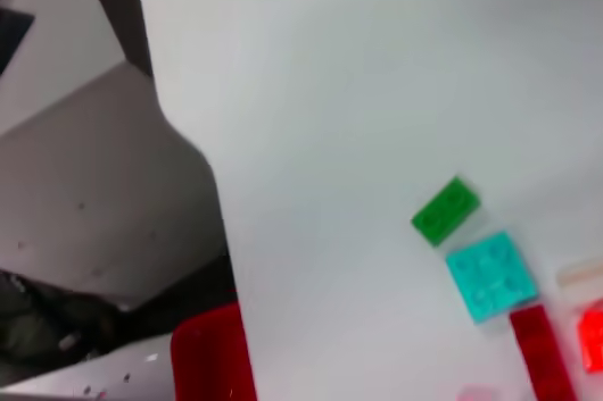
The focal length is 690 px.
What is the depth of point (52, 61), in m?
0.689
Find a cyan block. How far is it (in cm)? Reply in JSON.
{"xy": [490, 277], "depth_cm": 30.8}
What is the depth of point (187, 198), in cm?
87.2
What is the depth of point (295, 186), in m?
0.361
